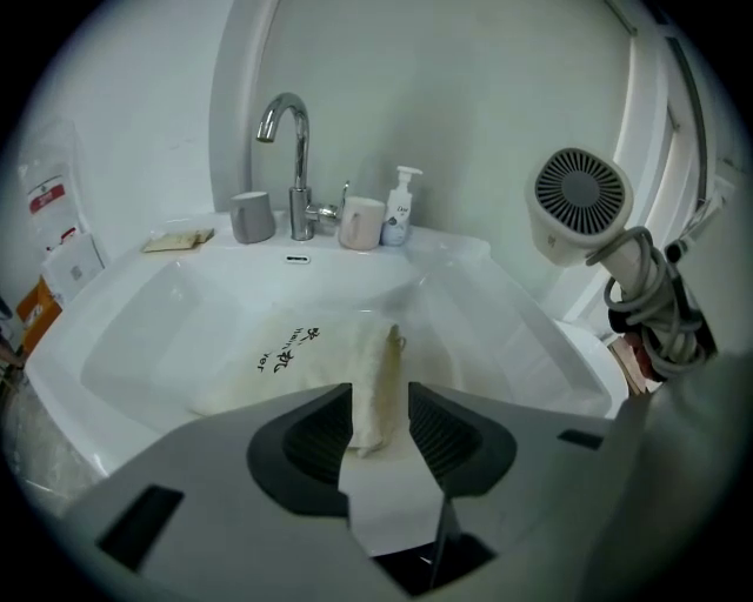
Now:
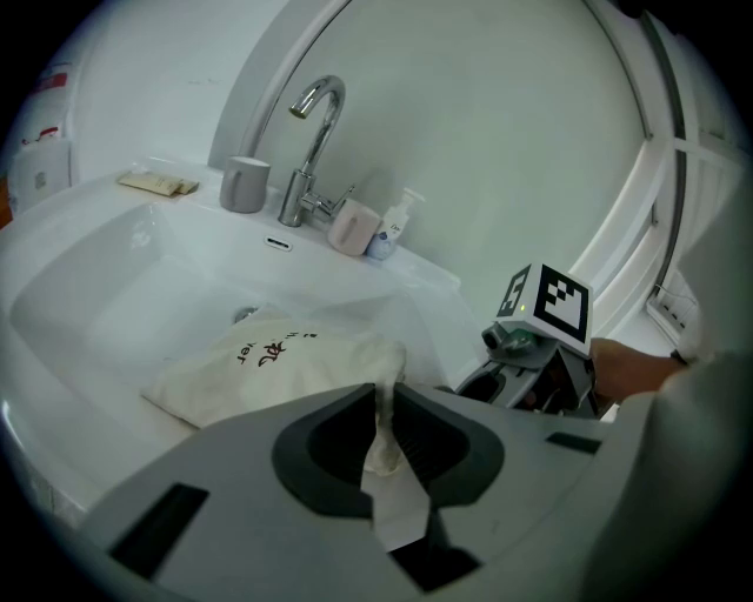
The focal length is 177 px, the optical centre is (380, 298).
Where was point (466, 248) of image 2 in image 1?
[487, 208]
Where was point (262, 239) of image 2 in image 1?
[282, 259]
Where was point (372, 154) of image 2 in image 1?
[359, 147]
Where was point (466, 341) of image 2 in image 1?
[508, 306]
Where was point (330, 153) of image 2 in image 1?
[319, 161]
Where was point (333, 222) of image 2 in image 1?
[341, 224]
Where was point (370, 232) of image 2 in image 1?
[378, 222]
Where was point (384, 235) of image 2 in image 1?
[393, 220]
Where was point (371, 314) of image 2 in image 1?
[403, 301]
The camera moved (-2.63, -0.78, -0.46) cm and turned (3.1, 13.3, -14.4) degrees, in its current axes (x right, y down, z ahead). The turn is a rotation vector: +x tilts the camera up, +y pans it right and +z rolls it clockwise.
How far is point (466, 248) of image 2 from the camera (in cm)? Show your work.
Match in image 1: (487, 208)
Lens distortion: too large to triangulate
Estimated depth ≈ 63.2 cm
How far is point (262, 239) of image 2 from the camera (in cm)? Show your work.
Match in image 1: (282, 259)
Lens distortion: too large to triangulate
Estimated depth ≈ 28.9 cm
